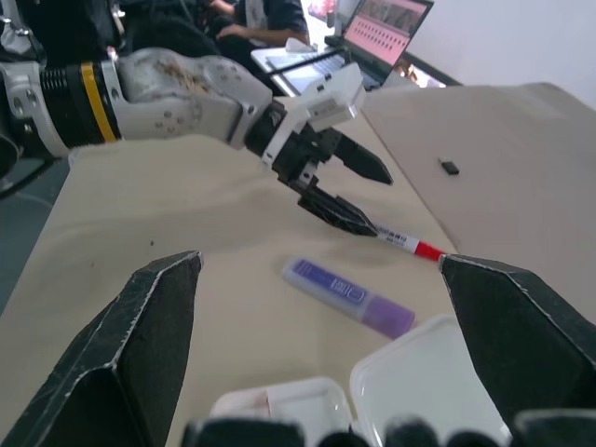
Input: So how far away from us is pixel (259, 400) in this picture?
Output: Looks like 23.2 centimeters.
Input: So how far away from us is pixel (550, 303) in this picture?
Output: Looks like 6.8 centimeters.
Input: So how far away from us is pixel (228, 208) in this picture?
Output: Looks like 37.3 centimeters.
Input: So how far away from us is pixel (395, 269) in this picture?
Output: Looks like 32.5 centimeters.
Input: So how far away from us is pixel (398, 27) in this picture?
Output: Looks like 103.2 centimeters.
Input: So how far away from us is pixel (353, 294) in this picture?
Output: Looks like 28.5 centimeters.
